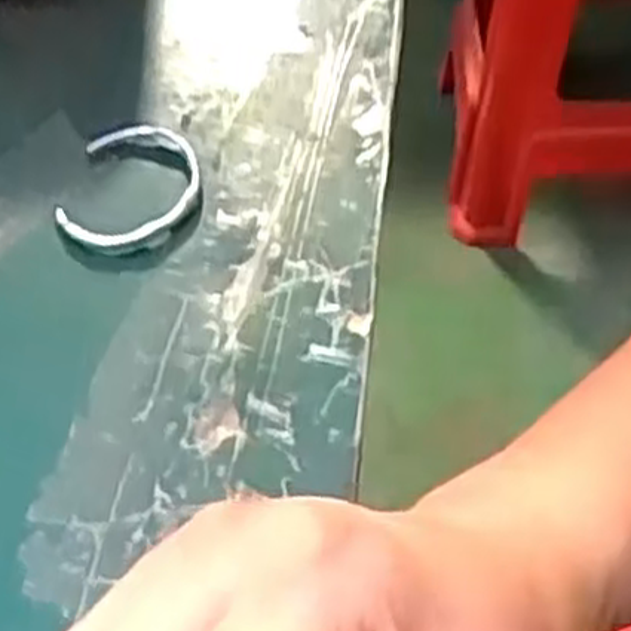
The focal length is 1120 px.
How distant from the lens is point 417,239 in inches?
65.70

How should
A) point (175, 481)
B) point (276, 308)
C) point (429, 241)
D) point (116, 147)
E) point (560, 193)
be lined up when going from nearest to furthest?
point (175, 481), point (276, 308), point (116, 147), point (560, 193), point (429, 241)

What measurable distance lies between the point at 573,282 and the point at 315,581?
49.26 inches

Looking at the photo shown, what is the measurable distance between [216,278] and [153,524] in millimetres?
108

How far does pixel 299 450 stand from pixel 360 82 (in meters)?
0.195

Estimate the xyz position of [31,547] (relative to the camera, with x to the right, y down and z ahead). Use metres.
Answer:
(-0.090, 0.073, 0.345)

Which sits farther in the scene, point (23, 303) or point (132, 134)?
point (132, 134)

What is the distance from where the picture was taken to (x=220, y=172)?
18.25 inches

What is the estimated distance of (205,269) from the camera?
0.429 metres

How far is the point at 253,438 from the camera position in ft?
1.229

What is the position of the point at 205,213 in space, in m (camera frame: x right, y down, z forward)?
(-0.043, -0.040, 0.444)

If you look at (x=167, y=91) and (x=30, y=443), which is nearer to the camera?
(x=30, y=443)

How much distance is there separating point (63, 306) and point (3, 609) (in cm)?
12.6

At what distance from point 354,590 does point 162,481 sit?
0.204 metres

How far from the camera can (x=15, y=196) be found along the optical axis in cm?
45.4

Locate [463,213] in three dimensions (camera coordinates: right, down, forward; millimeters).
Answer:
(183, -126, 1418)

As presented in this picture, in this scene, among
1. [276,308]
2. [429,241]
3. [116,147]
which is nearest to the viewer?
[276,308]

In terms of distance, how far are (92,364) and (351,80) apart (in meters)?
0.186

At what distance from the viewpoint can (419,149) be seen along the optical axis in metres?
1.605

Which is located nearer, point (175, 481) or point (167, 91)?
point (175, 481)

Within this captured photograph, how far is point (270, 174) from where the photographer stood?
0.460m

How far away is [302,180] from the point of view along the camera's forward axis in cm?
45.6

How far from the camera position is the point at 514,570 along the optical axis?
19.8cm
